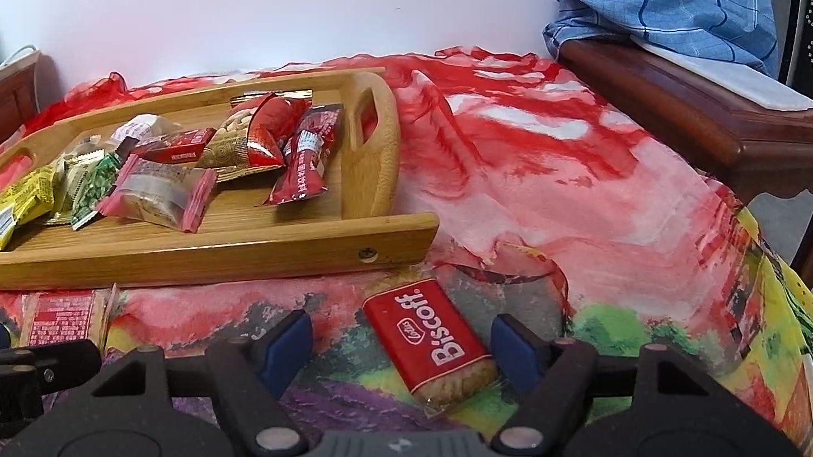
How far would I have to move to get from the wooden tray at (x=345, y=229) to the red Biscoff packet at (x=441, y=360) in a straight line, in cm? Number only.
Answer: 6.6
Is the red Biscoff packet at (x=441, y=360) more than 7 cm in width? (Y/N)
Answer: N
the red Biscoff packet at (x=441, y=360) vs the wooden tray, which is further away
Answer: wooden tray
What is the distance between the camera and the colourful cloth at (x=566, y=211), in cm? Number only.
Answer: 22.4
